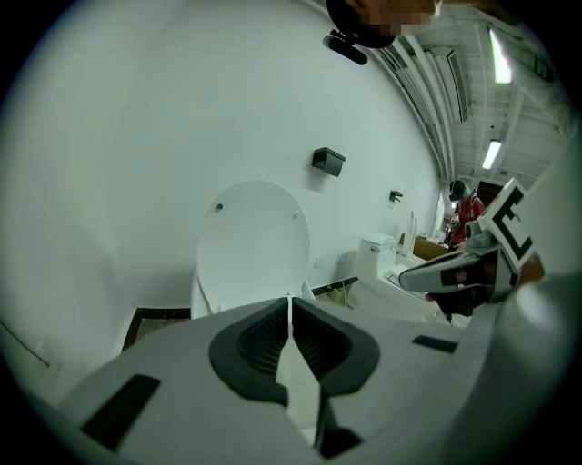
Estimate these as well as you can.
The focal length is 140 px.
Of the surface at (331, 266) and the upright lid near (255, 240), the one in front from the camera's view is the upright lid near (255, 240).
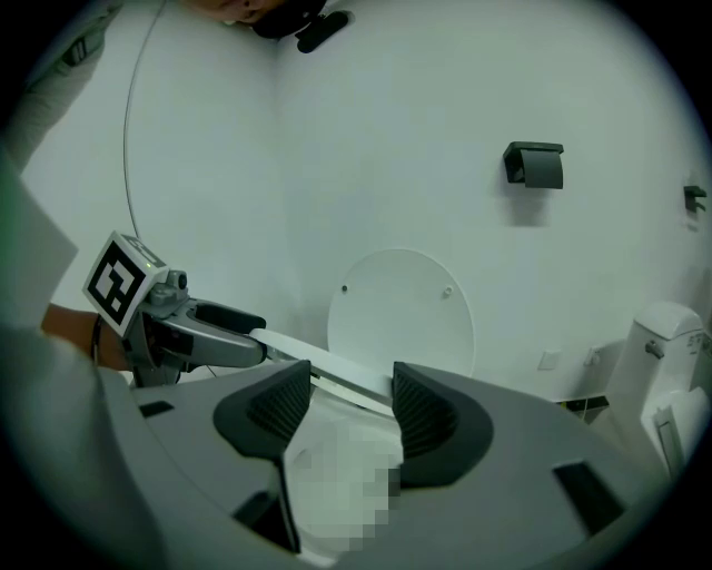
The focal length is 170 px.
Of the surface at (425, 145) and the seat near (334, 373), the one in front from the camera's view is the seat near (334, 373).
